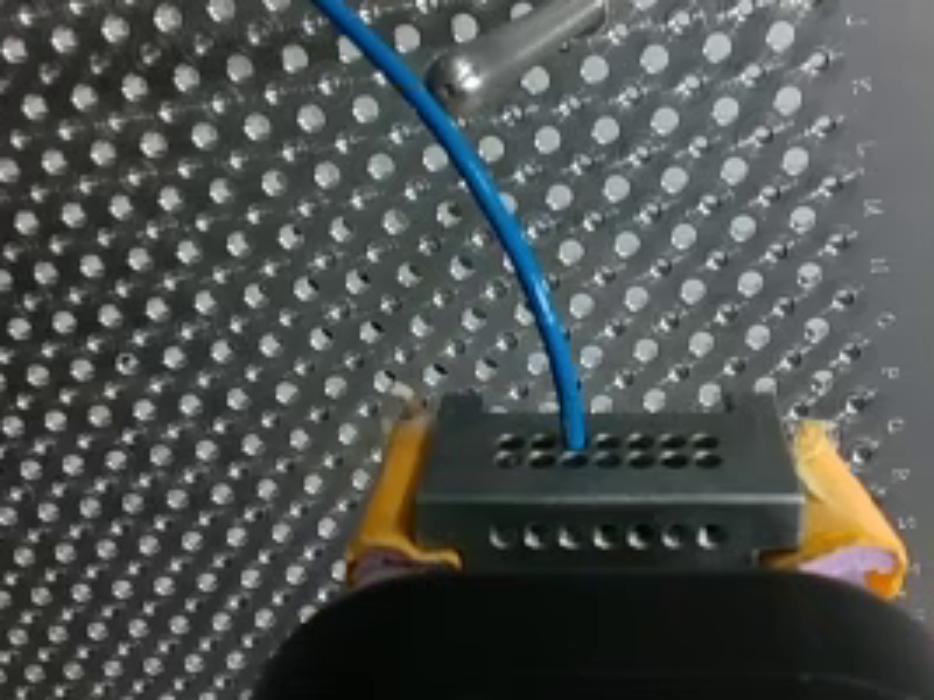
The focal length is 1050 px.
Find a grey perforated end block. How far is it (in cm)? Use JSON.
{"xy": [680, 488], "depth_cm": 11.0}
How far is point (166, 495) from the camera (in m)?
0.428
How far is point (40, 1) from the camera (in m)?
0.361
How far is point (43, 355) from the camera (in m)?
0.413
